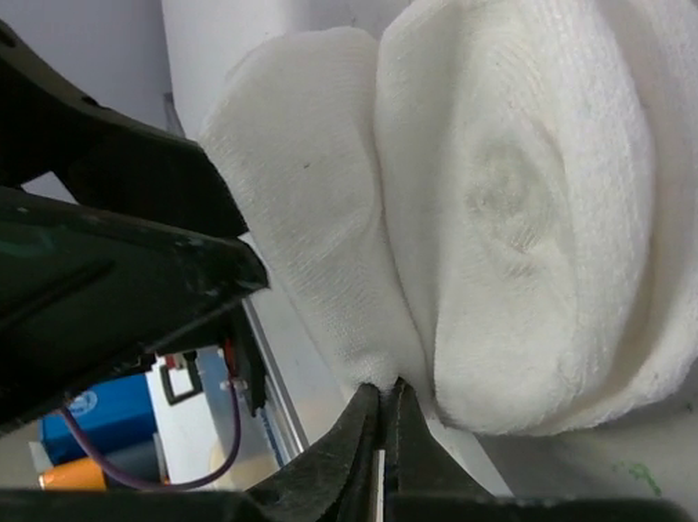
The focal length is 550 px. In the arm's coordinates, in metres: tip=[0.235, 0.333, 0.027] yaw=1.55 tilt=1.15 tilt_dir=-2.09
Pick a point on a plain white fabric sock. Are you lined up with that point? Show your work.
Plain white fabric sock: pixel (288, 138)
Spot straight below the gripper: (439, 382)
Error right in the picture ~ -0.004 m
Error up in the picture ~ 0.067 m
Picture right, in the arm's axes = (cos(yaw), sin(yaw)) = (cos(1.55), sin(1.55)) = (0.021, 1.000)
Picture up, in the arm's axes = (-sin(yaw), cos(yaw)) = (-1.000, 0.021)
Move = error right * picture right + error up * picture up = -0.004 * (0.021, 1.000) + 0.067 * (-1.000, 0.021) = (-0.067, -0.003) m
Goal = tip + move = (0.235, 0.333) + (-0.067, -0.003) = (0.168, 0.330) m
Distance to move = sqrt((-0.067)**2 + (-0.003)**2) = 0.067 m
Lined up (within 0.02 m)? 0.067 >= 0.02, so no
